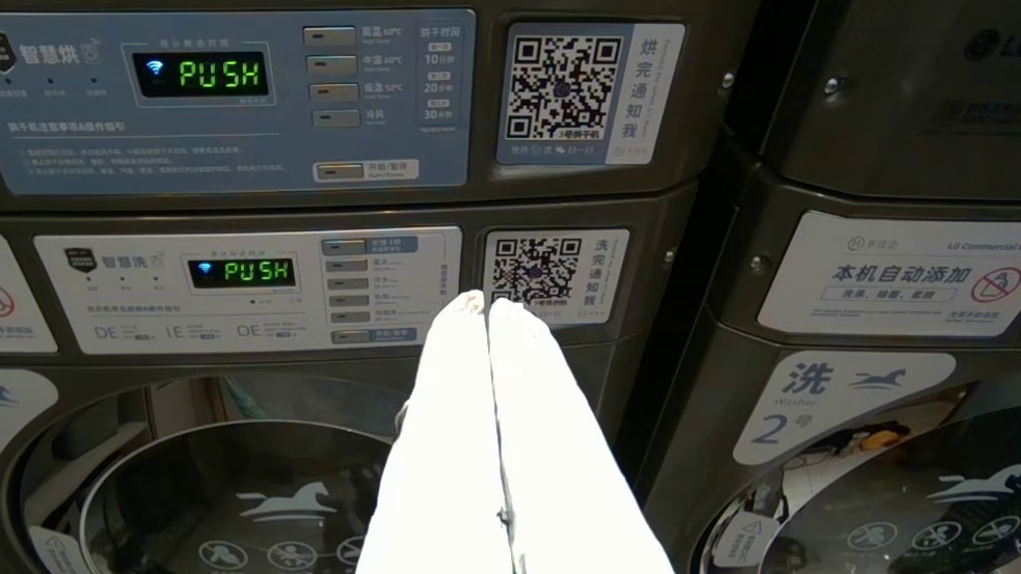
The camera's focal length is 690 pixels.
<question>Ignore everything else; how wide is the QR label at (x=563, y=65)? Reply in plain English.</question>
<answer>About 6.3 centimeters, judging by the image.</answer>
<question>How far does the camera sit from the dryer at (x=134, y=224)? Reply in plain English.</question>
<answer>Looks like 44.2 centimeters.</answer>
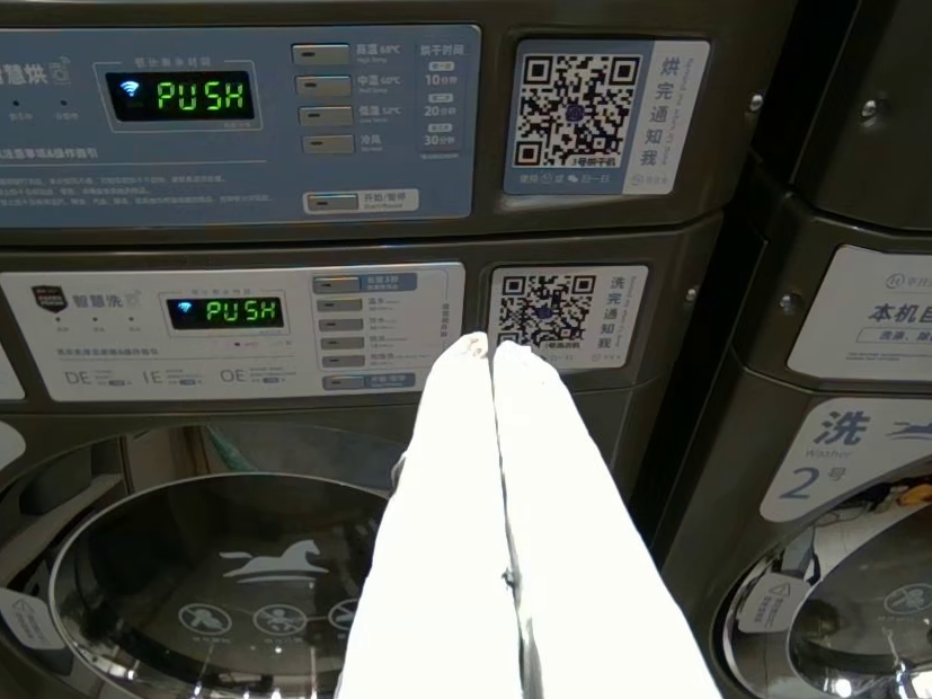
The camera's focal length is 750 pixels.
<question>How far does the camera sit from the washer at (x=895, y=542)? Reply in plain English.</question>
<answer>Looks like 71.9 centimeters.</answer>
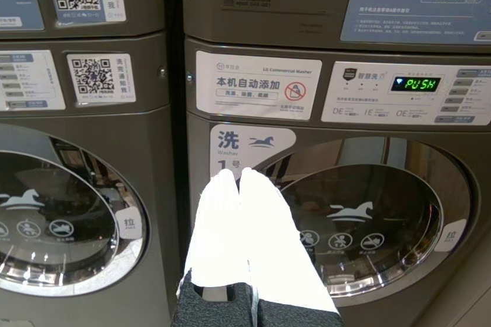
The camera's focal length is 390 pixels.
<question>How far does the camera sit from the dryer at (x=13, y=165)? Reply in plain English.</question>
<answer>Looks like 76.9 centimeters.</answer>
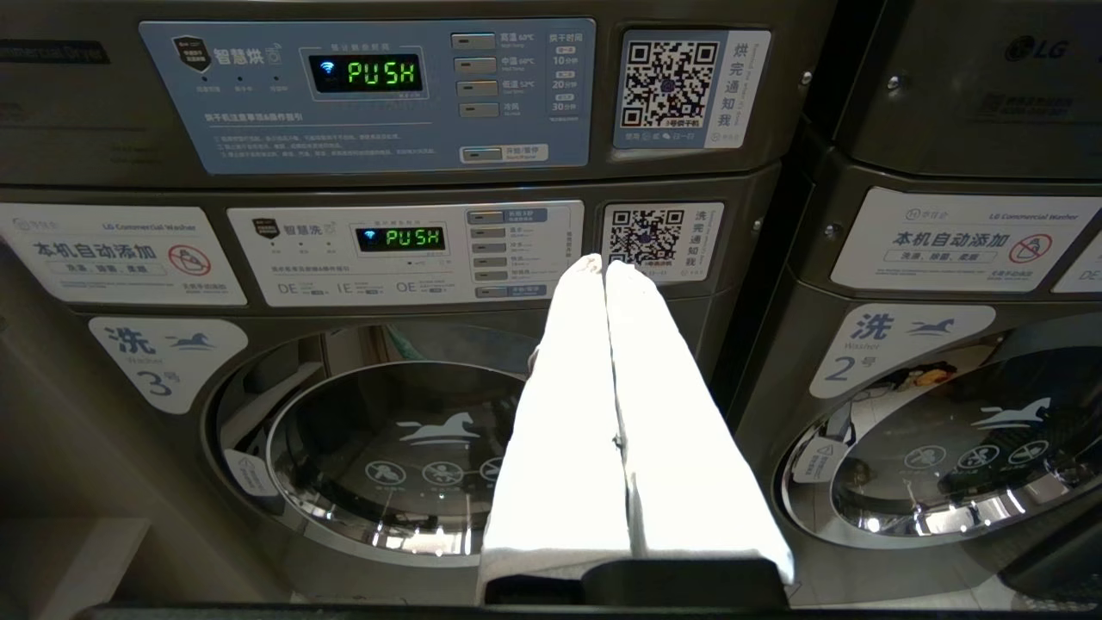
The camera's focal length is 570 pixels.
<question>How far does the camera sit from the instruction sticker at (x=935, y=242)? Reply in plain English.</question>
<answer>Looks like 50.9 centimeters.</answer>
